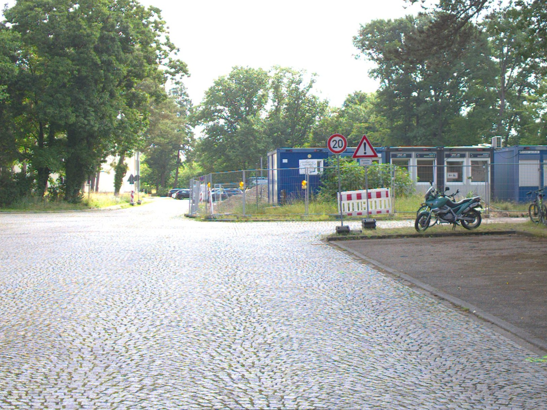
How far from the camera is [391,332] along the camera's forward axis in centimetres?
1278

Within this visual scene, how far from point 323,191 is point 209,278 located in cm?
3296

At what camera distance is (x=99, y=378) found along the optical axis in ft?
30.5

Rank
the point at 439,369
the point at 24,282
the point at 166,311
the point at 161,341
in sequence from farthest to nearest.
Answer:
the point at 24,282, the point at 166,311, the point at 161,341, the point at 439,369

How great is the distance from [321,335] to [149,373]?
124 inches

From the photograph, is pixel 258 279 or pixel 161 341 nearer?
pixel 161 341

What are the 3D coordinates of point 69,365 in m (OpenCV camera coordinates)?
(-1.73, 1.36, 9.95)

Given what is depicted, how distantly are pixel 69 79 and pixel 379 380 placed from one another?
70.7 m

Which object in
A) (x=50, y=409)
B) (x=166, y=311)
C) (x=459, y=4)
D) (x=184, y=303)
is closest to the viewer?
(x=50, y=409)

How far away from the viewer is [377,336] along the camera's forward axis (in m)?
12.5

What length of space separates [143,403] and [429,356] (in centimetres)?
369

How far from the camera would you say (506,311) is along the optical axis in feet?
49.1

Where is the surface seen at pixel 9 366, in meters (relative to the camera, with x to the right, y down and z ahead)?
(-2.18, 1.32, 9.67)

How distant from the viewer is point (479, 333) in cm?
1280

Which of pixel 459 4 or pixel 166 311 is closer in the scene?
pixel 166 311

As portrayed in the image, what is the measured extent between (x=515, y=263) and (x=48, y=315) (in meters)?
11.8

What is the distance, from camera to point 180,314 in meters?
13.8

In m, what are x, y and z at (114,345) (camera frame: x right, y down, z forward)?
(-1.51, 1.33, 11.11)

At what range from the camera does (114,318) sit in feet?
43.7

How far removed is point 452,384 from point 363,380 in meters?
0.72

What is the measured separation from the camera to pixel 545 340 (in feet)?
40.2

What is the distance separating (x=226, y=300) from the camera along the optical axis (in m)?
15.8

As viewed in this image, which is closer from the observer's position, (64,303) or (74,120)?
(64,303)
